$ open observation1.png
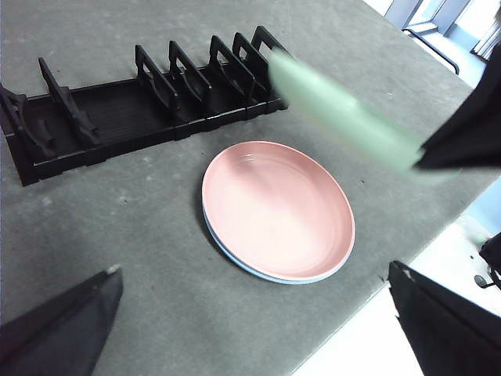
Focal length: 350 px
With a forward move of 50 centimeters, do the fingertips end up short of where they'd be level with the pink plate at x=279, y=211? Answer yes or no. no
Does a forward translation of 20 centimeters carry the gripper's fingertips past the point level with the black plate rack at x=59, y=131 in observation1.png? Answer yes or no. no
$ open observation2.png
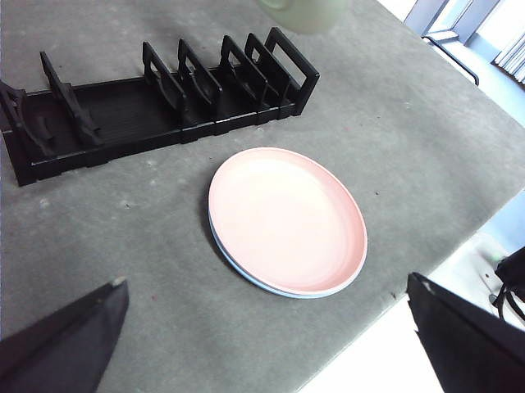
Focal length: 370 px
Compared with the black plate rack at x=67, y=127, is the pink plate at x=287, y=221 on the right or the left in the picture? right
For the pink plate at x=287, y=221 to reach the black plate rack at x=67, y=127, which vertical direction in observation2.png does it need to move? up
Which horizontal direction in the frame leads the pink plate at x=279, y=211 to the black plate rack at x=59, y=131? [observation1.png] left
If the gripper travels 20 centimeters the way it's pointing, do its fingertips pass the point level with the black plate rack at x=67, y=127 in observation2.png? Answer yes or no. no
